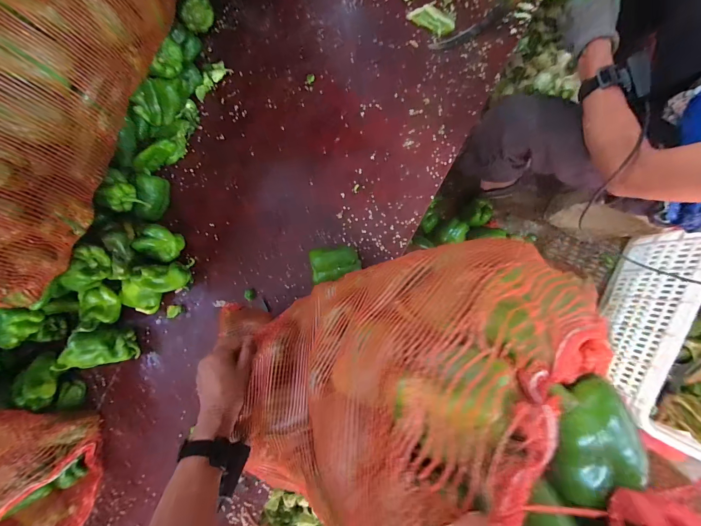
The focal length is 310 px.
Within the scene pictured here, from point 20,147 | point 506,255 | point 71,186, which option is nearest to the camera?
point 506,255

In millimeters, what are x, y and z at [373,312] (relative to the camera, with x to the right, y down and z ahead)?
(24, 52, 323)

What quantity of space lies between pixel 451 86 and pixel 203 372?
749 mm

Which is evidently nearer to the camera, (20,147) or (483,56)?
(20,147)

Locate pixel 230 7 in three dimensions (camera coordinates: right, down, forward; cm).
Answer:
(-28.8, -61.3, 74.3)

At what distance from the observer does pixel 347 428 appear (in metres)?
0.27

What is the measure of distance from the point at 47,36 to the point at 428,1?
28.10 inches

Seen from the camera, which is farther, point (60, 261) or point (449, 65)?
point (449, 65)

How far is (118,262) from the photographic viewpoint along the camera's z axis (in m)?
0.64

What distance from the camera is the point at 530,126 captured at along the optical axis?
0.64 m

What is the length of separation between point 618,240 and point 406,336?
1062 mm

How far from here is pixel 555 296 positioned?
0.844 feet

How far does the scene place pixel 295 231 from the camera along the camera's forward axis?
71.9 centimetres

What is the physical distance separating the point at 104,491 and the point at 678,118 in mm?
1462

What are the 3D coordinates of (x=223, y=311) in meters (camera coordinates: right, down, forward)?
(-0.251, 0.097, 0.612)

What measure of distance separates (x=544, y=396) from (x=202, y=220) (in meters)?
0.75

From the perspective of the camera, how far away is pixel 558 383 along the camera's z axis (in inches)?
9.07

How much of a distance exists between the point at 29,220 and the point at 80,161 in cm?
11.3

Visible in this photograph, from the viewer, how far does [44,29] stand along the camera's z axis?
16.23 inches

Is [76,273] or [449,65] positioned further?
[449,65]

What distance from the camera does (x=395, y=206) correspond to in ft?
2.29

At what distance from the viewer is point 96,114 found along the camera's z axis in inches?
18.97

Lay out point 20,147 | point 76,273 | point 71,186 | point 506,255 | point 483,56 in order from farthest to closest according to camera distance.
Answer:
1. point 483,56
2. point 76,273
3. point 71,186
4. point 20,147
5. point 506,255
